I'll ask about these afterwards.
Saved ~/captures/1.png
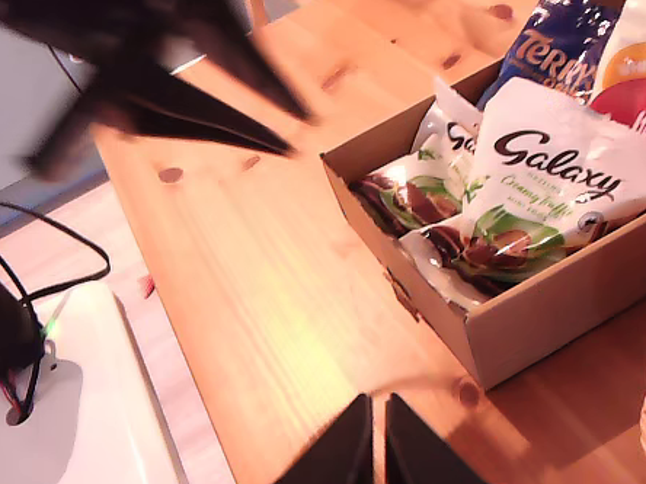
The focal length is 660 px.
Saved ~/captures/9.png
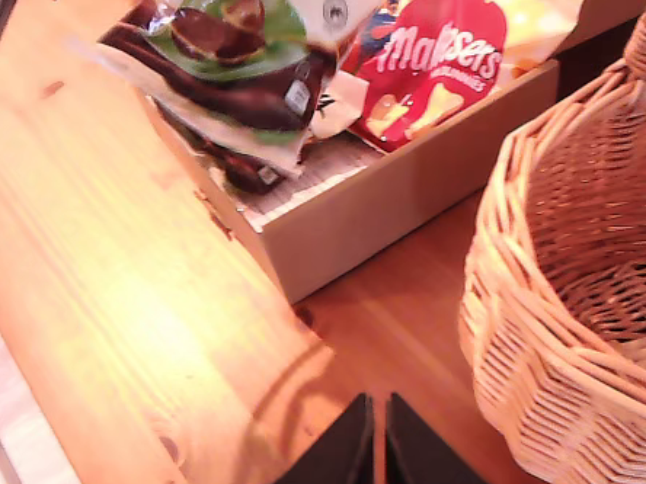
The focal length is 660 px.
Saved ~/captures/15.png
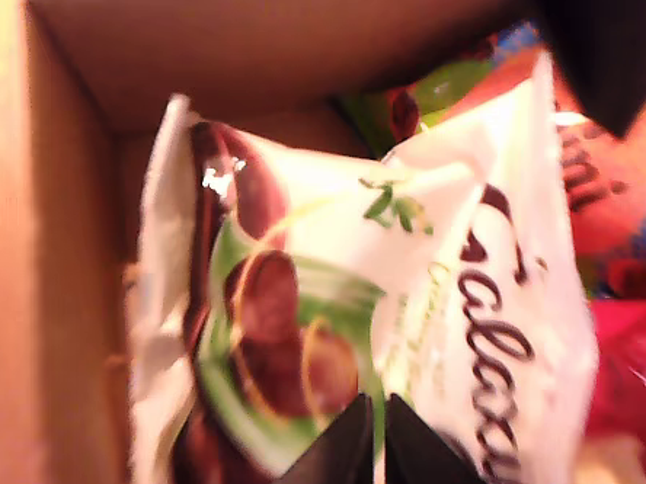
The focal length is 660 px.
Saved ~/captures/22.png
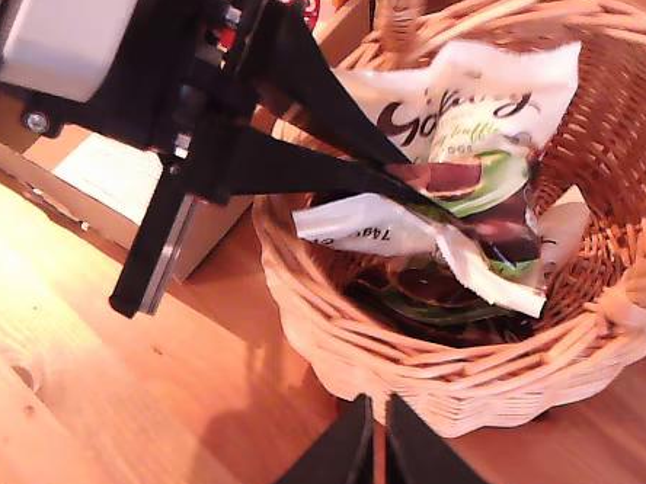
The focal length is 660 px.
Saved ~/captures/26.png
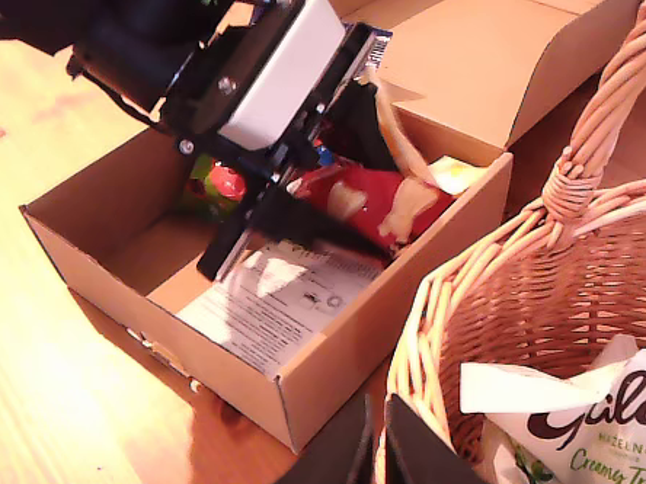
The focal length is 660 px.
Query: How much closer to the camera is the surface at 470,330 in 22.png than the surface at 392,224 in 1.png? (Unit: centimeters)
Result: 12.4 cm.
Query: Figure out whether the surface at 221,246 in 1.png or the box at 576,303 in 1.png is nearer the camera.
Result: The box at 576,303 in 1.png.
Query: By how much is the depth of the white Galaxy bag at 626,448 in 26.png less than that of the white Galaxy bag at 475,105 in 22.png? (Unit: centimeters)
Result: 5.2 cm.
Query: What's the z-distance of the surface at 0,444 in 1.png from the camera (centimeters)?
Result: 45.9 cm.
